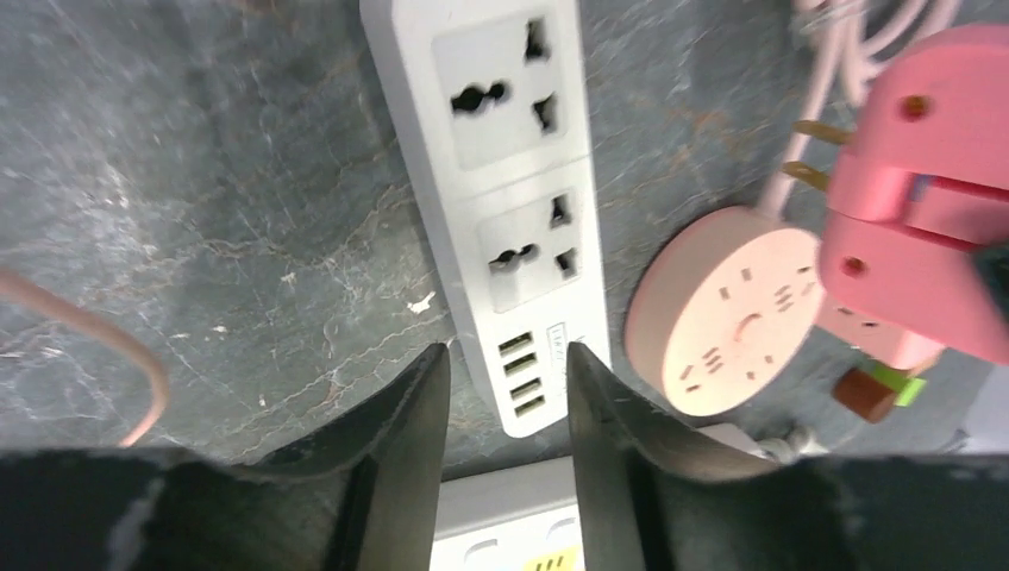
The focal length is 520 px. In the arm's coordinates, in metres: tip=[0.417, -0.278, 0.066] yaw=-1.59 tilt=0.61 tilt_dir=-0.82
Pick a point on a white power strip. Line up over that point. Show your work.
White power strip: pixel (477, 58)
Spot straight below the gripper: (478, 320)
Error right in the picture ≈ 0.001 m
Error up in the picture ≈ 0.077 m
Picture right, in the arm's axes = (cos(yaw), sin(yaw)) = (cos(-1.59), sin(-1.59)) = (-0.019, -1.000)
Picture up, in the arm's axes = (-sin(yaw), cos(yaw)) = (1.000, -0.019)
Move = error right · picture right + error up · picture up = 0.001 · (-0.019, -1.000) + 0.077 · (1.000, -0.019) = (0.077, -0.002) m
New position = tip + move = (0.417, -0.278) + (0.077, -0.002) = (0.494, -0.280) m
Length of the move = √(0.077² + (-0.002)²) = 0.077 m
Already lined up (within 0.02 m)? 0.077 ≥ 0.02, so no
